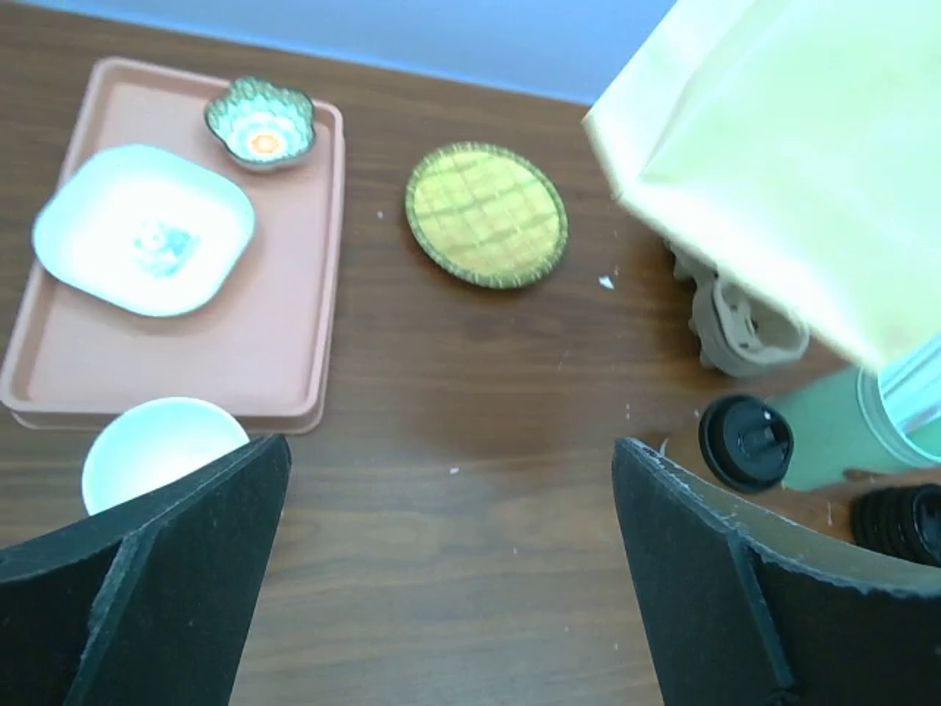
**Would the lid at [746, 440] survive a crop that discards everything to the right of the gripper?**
no

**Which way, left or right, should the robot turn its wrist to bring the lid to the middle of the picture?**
right

